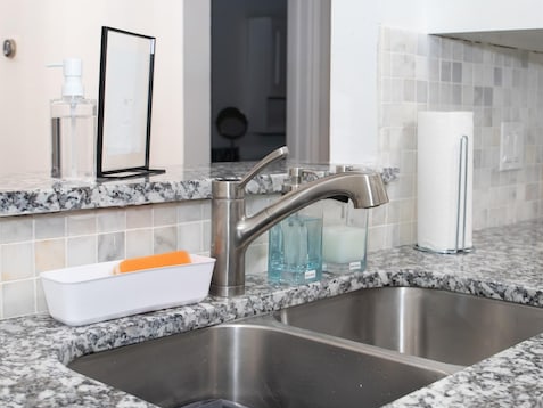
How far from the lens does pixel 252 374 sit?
1.14m

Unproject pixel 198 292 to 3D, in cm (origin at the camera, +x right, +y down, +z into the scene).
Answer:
(-11, 13, 113)

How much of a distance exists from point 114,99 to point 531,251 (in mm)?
932

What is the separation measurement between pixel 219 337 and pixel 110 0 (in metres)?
1.58

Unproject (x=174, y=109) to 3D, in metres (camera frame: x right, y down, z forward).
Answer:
(-0.28, -0.28, 2.31)

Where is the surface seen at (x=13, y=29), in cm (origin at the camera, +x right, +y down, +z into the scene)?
(-95, -64, 287)

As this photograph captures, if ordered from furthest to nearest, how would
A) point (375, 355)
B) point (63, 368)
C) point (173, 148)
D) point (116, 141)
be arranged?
point (173, 148) → point (116, 141) → point (375, 355) → point (63, 368)

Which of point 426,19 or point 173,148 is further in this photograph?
point 173,148

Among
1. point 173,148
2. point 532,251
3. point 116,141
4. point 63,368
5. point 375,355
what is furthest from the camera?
point 173,148

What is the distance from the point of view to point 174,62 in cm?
229

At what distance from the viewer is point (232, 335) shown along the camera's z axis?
114 cm

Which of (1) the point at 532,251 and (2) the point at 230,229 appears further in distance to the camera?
(1) the point at 532,251

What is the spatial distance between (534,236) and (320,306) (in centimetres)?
78

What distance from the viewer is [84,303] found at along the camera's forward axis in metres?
1.00

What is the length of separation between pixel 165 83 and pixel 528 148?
3.41 ft

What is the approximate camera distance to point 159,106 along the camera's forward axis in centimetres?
230

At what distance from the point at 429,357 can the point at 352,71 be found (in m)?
0.61

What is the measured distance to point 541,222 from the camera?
214cm

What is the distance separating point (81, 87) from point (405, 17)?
2.60ft

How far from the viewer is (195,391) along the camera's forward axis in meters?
1.12

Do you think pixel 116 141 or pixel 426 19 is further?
pixel 426 19

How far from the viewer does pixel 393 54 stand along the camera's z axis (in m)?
1.66

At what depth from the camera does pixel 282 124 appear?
105 inches
